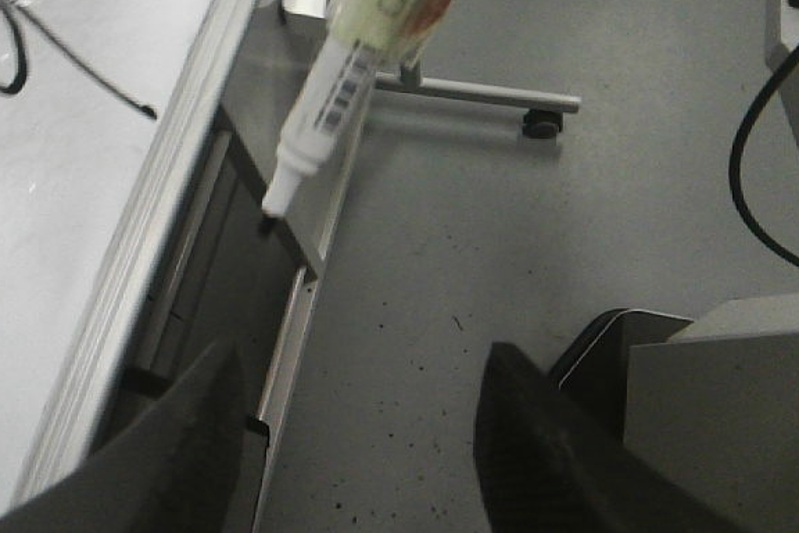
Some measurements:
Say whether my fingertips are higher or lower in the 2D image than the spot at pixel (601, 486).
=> Higher
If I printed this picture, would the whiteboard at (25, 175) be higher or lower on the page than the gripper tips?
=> Higher
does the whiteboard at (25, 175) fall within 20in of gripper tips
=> Yes
